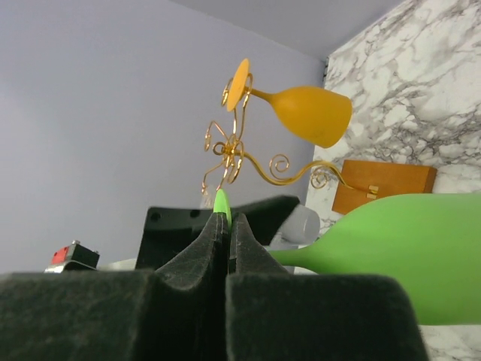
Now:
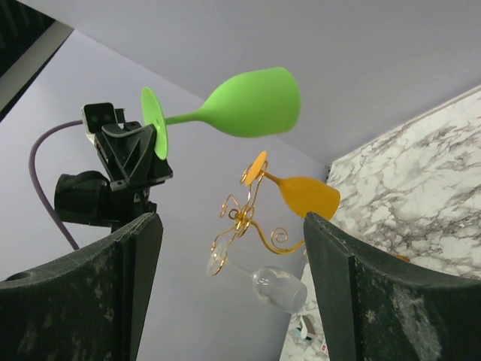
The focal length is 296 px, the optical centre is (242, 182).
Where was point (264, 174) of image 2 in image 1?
[250, 92]
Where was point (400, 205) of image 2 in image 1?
[423, 102]
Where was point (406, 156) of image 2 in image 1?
[429, 33]
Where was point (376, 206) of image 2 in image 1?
[389, 105]
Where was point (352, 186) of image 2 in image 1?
[357, 82]
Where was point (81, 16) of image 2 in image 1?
out of view
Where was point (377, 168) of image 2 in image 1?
[389, 56]
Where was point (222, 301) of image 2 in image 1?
hidden
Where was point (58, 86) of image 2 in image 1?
out of view
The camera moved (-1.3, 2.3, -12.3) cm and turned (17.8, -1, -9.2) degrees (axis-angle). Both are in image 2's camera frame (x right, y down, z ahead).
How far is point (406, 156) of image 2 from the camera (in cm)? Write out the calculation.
Same point in image 1: (429, 33)
Lens distortion: small
Corrected for the turn = (429, 33) rotated by (-17.8, 1, 9.2) degrees = (433, 163)
Parallax in x = 433 - 406 = 27 px
Pixels from centre = 433 - 242 = 191 px
Depth = (focal length · move right - pixels from centre · move ahead) / parallax = (296 · (-1.3) - 191 · (-12.3)) / 27 = (-384.8 - (-2349.3)) / 27 = 1964.5 / 27 = 72.8 cm
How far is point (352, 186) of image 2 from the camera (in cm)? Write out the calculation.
Same point in image 1: (357, 82)
Lens distortion: small
Corrected for the turn = (357, 82) rotated by (-17.8, 1, 9.2) degrees = (365, 196)
Parallax in x = 365 - 352 = 13 px
Pixels from centre = 365 - 242 = 123 px
Depth = (focal length · move right - pixels from centre · move ahead) / parallax = (296 · (-1.3) - 123 · (-12.3)) / 13 = (-384.8 - (-1512.9)) / 13 = 1128.1 / 13 = 86.8 cm
